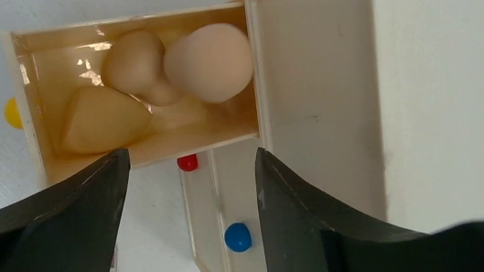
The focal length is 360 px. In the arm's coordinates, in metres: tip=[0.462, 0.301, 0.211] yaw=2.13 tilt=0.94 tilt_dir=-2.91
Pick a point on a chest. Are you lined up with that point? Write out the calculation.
Chest: at (425, 75)
Spot straight below the gripper: (157, 145)
Gap right in the picture ≈ 0.070 m
Gap up in the picture ≈ 0.032 m
Picture right, in the arm's axes = (cos(yaw), sin(yaw)) = (cos(2.13), sin(2.13)) = (-0.531, 0.848)
Picture up, in the arm's axes = (-sin(yaw), cos(yaw)) = (-0.848, -0.531)
Move = gap right × picture right + gap up × picture up = 0.070 × (-0.531, 0.848) + 0.032 × (-0.848, -0.531) = (-0.064, 0.042) m
Target = tip + move = (0.462, 0.301) + (-0.064, 0.042) = (0.398, 0.343) m
Length of the move = √((-0.064)² + 0.042²) = 0.077 m
Lined up (within 0.02 m)? 0.077 ≥ 0.02, so no
